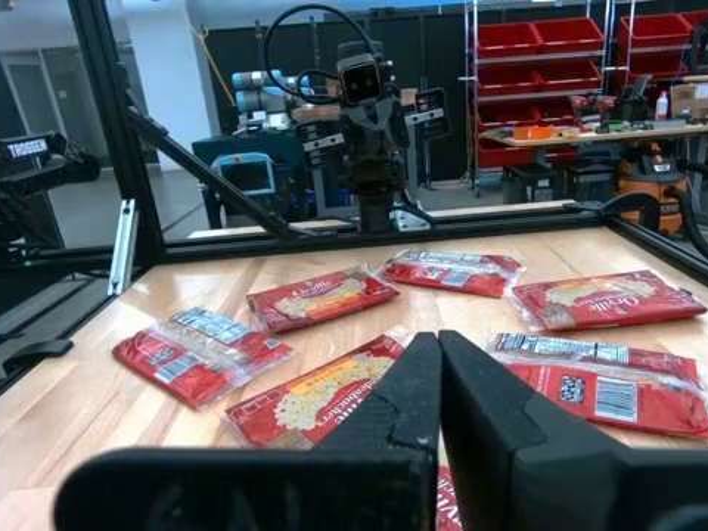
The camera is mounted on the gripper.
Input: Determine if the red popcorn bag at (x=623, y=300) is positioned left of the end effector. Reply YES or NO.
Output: NO
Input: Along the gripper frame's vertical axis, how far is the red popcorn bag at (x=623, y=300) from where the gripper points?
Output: down 141 mm
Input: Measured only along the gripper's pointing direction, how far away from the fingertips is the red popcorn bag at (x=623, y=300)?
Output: 340 mm
